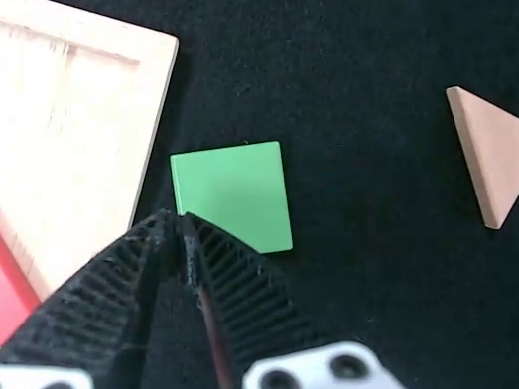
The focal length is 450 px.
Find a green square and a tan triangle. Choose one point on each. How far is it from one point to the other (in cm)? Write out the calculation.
Green square: at (232, 194), depth ~ 14.8 cm
Tan triangle: at (493, 157), depth ~ 15.6 cm
Difference in the image plane ~ 9.1 cm
Depth difference = 15.6 - 14.8 = 0.8 cm
Total distance = sqrt(difference in the image plane**2 + depth difference**2) = sqrt(9.1**2 + 0.8**2) = 9.1 cm
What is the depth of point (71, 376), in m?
0.074
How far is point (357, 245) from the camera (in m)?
0.159
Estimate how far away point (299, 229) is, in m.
0.158
